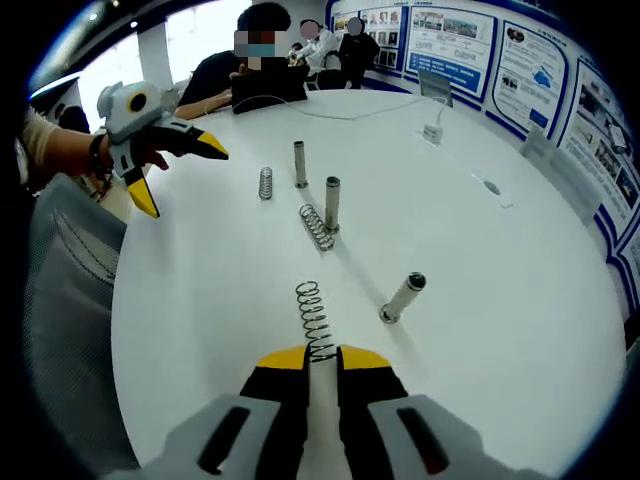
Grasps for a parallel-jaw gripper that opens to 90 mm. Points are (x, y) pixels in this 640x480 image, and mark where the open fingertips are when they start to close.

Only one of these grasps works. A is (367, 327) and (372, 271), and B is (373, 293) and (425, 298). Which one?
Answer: B

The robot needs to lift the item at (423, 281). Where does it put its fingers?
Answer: [[399, 280], [403, 323]]

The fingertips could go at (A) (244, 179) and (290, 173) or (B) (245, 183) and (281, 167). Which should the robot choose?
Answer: B

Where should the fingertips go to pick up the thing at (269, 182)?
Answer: [[253, 183], [280, 180]]

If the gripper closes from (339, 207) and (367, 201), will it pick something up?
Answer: No

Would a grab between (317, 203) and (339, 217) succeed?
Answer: Yes

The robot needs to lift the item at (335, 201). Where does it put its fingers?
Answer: [[319, 216], [342, 200]]

